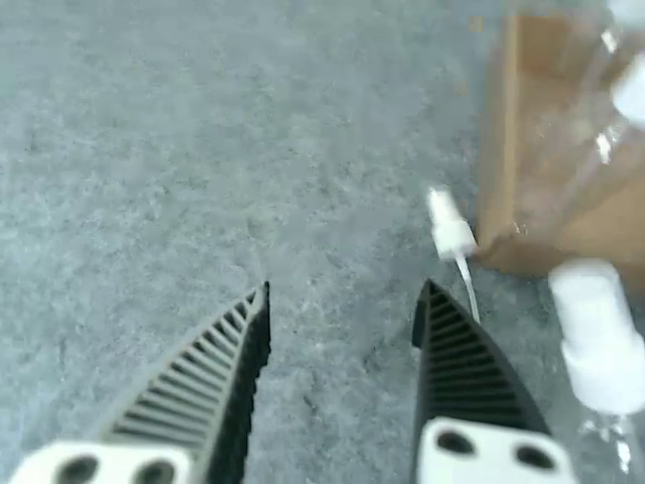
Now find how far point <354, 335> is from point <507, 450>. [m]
roughly 0.196 m
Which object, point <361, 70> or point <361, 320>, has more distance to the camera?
Point <361, 70> is the farther one.
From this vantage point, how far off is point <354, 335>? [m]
About 0.261 m.
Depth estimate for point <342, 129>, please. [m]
I'd estimate 0.320 m.
